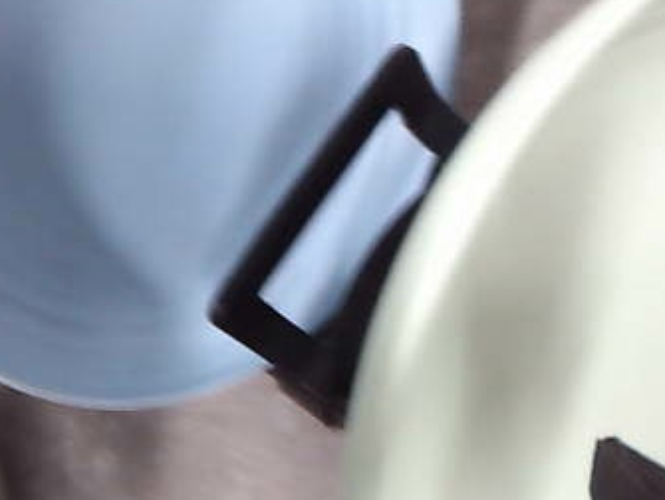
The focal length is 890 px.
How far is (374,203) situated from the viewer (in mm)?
319

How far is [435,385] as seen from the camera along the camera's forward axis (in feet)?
0.532

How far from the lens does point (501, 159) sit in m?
0.138

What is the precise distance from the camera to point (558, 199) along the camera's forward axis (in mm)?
180

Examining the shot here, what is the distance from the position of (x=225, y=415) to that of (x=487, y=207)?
0.718 ft

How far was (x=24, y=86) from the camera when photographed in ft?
0.813

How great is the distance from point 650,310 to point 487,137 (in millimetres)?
94

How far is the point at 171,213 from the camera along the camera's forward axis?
0.292 metres

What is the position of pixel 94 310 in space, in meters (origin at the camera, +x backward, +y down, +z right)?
(-0.278, 0.019, -0.075)

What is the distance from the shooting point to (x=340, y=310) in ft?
1.024

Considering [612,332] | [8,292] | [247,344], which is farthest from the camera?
[247,344]

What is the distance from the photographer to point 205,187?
0.970 ft

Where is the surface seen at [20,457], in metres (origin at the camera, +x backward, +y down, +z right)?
(-0.356, 0.084, -0.126)

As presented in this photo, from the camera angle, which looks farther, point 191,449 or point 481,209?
point 191,449

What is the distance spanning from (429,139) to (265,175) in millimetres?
58

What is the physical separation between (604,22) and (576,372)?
8.9cm

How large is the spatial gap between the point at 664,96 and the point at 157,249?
0.542ft

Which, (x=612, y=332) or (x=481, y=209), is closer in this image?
(x=481, y=209)

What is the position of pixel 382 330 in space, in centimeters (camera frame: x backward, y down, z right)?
(-14.3, 1.3, 0.8)

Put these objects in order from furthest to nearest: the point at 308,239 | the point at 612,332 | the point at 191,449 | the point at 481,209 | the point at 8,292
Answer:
1. the point at 191,449
2. the point at 308,239
3. the point at 8,292
4. the point at 612,332
5. the point at 481,209

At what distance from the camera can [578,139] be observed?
0.577ft

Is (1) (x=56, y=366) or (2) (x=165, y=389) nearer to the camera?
(1) (x=56, y=366)

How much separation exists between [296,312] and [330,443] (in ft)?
0.168
